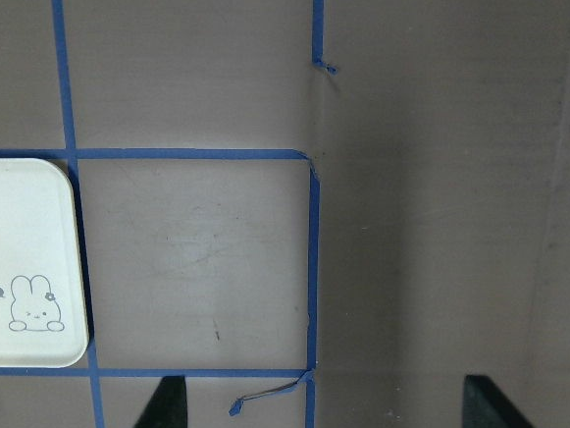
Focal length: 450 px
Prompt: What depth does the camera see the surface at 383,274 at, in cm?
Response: 47.3

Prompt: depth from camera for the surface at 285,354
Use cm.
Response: 49.5

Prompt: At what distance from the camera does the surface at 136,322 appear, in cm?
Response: 49.1

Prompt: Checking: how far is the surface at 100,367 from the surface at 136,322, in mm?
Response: 70

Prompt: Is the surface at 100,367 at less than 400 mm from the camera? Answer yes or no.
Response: No

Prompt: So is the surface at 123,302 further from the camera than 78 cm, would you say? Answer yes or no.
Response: No

